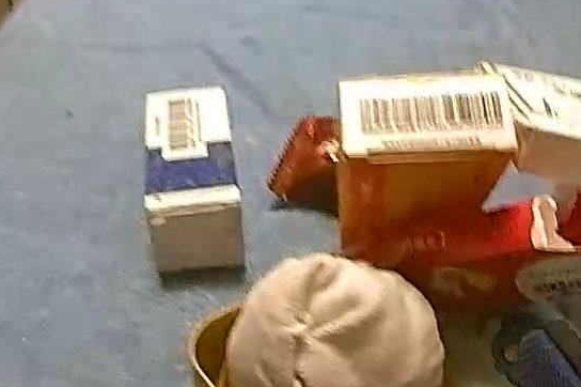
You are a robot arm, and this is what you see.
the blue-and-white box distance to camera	23.9 cm
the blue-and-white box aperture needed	3.5 cm
